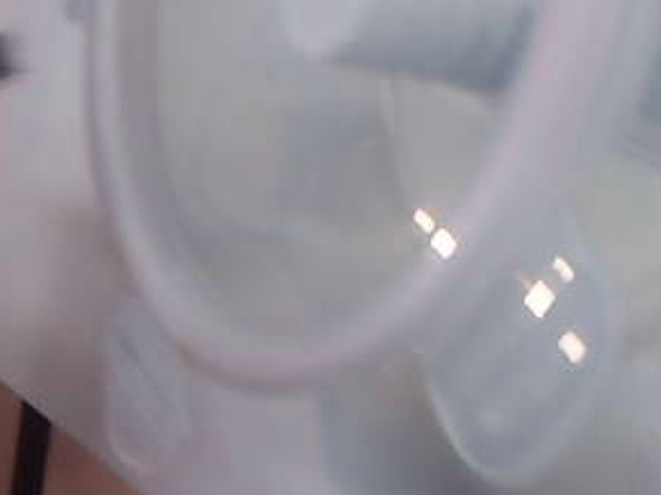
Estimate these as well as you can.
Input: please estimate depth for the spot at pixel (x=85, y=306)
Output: 47.5 centimeters.
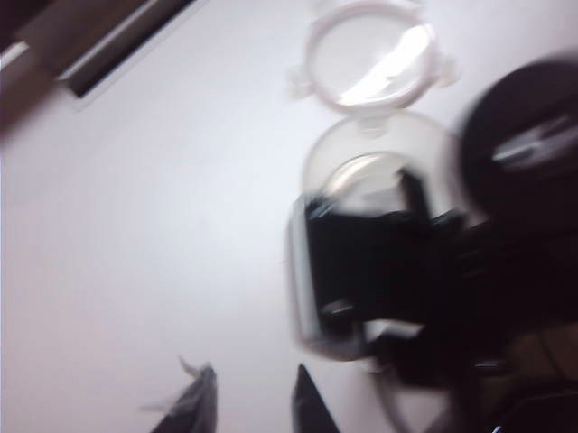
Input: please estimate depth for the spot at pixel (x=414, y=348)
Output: 20.2 centimeters.
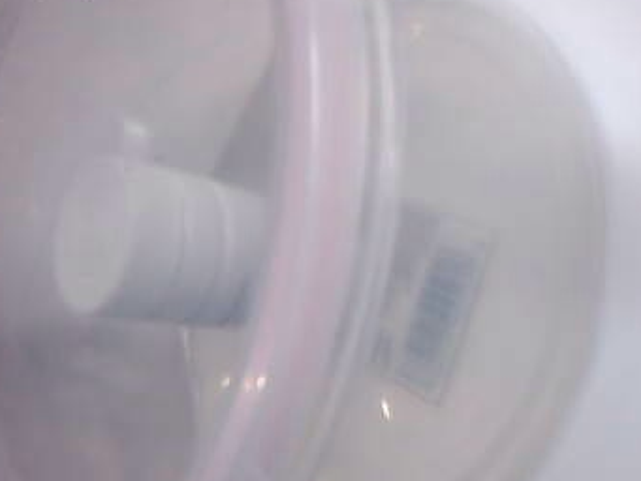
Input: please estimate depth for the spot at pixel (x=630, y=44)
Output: 16.4 centimeters.
